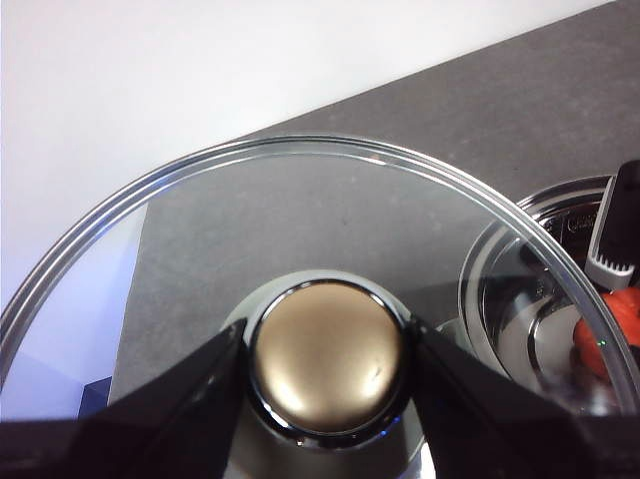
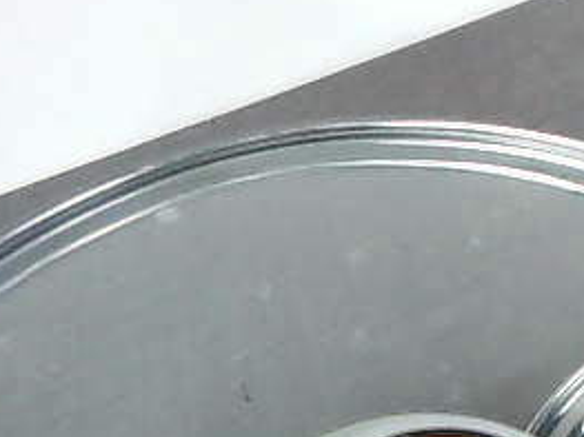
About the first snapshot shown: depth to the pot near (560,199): 0.391 meters
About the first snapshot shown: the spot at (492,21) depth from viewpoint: 0.753 meters
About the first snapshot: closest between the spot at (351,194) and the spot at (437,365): the spot at (437,365)
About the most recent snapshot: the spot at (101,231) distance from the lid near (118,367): 0.478 meters
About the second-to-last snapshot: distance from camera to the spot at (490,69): 0.753 meters
